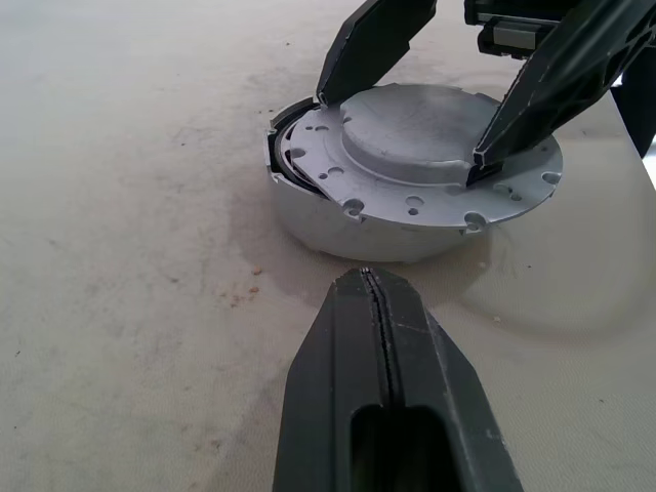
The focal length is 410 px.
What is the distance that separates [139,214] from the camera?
0.159 meters

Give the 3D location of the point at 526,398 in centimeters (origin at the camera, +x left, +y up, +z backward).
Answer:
(-5.2, -3.9, -10.6)

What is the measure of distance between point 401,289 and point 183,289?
0.081 meters

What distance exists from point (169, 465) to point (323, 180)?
0.085 m

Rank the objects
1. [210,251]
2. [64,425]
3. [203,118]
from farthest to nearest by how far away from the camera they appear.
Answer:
1. [203,118]
2. [210,251]
3. [64,425]

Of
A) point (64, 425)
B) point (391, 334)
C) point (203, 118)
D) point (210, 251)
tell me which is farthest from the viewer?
point (203, 118)

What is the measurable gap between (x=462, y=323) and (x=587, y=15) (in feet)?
0.294

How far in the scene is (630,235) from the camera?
0.145 meters

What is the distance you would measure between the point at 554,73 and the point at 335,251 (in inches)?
3.05

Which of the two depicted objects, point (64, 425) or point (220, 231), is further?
point (220, 231)

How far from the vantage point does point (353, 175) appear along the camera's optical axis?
0.126m

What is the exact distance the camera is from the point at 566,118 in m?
0.115

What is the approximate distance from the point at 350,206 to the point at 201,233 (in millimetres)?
63

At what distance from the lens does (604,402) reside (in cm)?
10.5

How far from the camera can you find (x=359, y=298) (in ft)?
0.251

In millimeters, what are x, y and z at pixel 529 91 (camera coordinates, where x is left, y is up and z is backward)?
(-52, 41, -105)

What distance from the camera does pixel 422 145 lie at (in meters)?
0.127

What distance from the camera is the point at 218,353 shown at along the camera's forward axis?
0.377ft

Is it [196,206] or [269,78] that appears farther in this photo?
[269,78]

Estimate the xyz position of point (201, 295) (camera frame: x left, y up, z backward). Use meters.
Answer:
(0.041, -0.015, -0.130)

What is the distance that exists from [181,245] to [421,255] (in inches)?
3.32

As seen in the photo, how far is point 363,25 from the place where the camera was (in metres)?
0.154

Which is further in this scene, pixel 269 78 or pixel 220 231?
pixel 269 78
